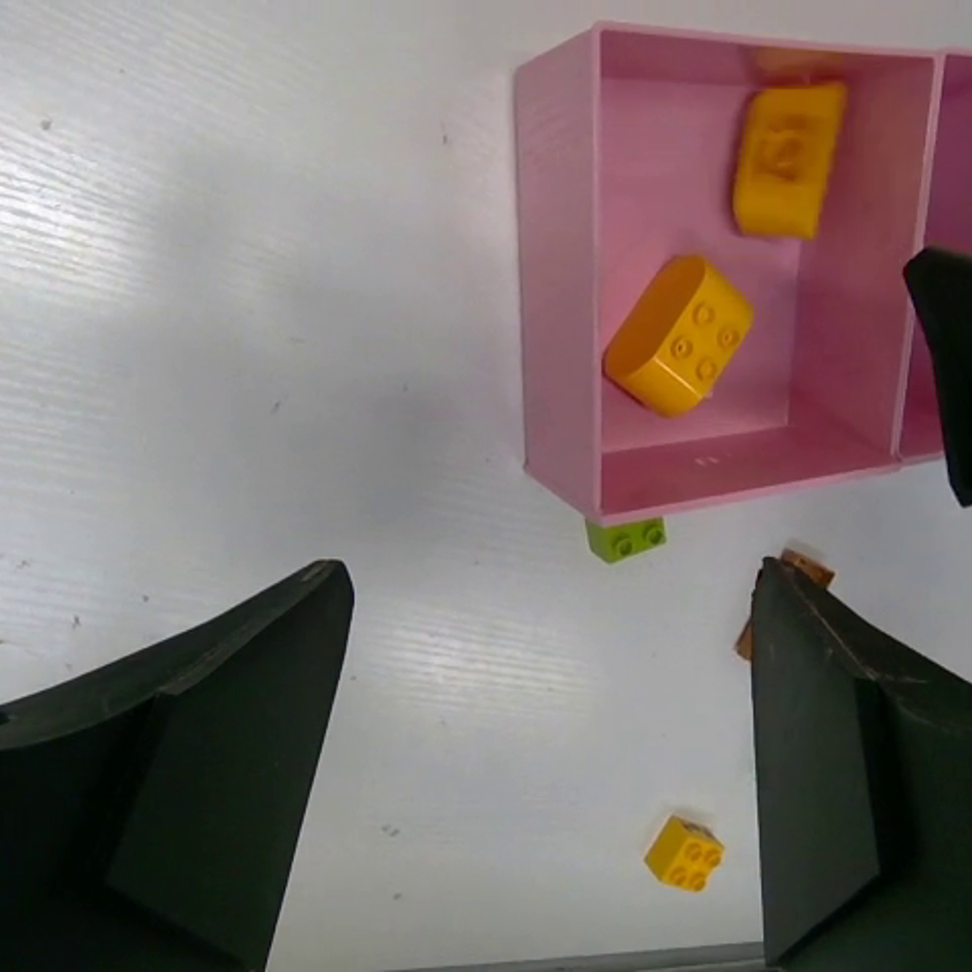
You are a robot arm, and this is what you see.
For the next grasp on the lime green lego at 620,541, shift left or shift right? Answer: right
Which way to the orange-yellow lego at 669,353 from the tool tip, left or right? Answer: right
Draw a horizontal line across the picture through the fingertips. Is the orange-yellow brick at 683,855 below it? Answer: yes
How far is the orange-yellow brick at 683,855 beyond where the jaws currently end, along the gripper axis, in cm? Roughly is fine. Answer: about 4 cm
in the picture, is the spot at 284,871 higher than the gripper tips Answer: no
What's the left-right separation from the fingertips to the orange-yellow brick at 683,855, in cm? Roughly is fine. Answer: right: 8 cm
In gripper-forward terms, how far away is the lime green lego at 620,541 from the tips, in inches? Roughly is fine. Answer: about 5 in
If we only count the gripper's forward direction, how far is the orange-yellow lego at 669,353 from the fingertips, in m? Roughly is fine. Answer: about 0.17 m
